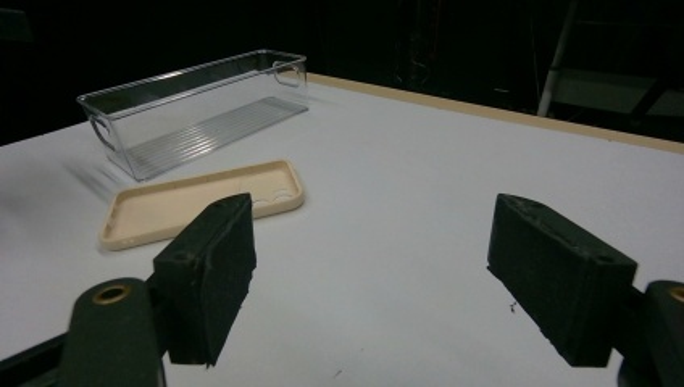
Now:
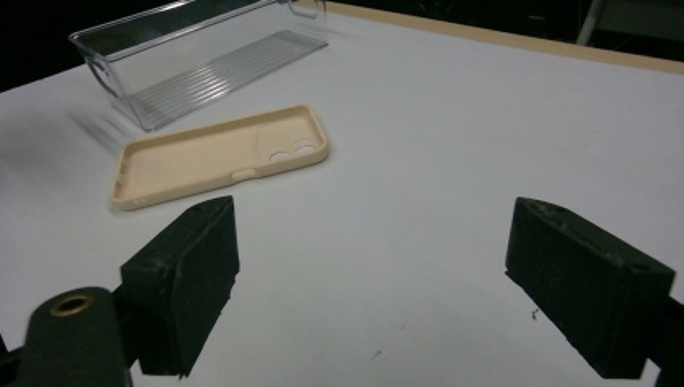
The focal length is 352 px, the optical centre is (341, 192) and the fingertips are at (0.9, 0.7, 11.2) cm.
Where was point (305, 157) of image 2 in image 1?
[282, 203]
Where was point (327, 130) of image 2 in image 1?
[303, 181]
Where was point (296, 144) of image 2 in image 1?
[274, 193]
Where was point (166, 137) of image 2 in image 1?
[157, 186]
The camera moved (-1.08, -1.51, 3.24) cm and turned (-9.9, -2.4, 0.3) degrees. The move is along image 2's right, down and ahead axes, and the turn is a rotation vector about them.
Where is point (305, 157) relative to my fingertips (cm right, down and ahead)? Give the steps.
Same point in image 1: (282, 203)
Lens distortion: small, but the shift is too small to rely on once the turn is undone
Depth by eye ~ 27.1 cm
Right of the camera = (x - centre x) * depth / focal length = (305 - 341) * 27.1 / 352 = -2.8 cm
Down from the camera = (y - centre y) * depth / focal length = (157 - 192) * 27.1 / 352 = -2.7 cm
Offset = (right, down, depth) - fingertips = (-2.8, -2.7, 27.1) - (0.9, 0.7, 11.2) = (-3.7, -3.4, 15.9) cm
Between the fingers? no
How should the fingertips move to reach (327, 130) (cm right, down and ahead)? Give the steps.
Same point in image 1: (303, 181)
Lens distortion: small, but the shift is too small to rely on once the turn is undone
Depth by eye ~ 31.0 cm
Right of the camera = (x - centre x) * depth / focal length = (327 - 341) * 31.0 / 352 = -1.2 cm
Down from the camera = (y - centre y) * depth / focal length = (130 - 192) * 31.0 / 352 = -5.5 cm
Offset = (right, down, depth) - fingertips = (-1.2, -5.5, 31.0) - (0.9, 0.7, 11.2) = (-2.1, -6.2, 19.8) cm
Between the fingers? no
